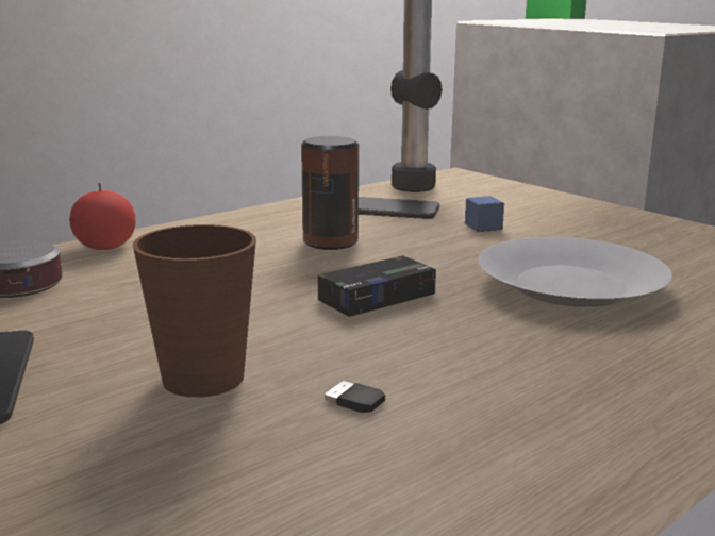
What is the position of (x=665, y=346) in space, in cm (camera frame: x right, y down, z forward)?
(26.7, 6.8, 70.8)

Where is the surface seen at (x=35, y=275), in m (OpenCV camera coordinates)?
(-0.310, 0.008, 0.810)

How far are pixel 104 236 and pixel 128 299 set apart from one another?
0.144 meters

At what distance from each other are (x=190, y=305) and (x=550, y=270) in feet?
1.445

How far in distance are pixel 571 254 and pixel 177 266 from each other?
496mm

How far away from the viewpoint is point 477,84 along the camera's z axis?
6.562 feet

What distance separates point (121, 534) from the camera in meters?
0.466

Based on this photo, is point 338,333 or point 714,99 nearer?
point 338,333

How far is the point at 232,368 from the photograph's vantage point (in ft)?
2.040

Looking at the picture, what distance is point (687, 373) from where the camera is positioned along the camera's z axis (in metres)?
0.657

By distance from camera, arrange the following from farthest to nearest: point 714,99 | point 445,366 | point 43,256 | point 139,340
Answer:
point 714,99
point 43,256
point 139,340
point 445,366

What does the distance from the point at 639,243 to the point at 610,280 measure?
0.544 ft

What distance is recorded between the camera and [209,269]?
57.6 cm

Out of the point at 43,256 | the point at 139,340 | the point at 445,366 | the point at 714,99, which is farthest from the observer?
the point at 714,99

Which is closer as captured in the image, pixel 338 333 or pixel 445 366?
pixel 445 366

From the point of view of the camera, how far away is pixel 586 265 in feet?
2.935

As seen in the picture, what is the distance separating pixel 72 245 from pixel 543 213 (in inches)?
23.74

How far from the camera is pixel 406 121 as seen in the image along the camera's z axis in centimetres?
120.7

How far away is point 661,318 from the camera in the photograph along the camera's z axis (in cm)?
76.7

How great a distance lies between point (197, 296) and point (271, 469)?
134 millimetres

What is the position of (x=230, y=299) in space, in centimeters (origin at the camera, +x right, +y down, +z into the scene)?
(-9.1, 2.2, 59.5)

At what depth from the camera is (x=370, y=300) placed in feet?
2.545
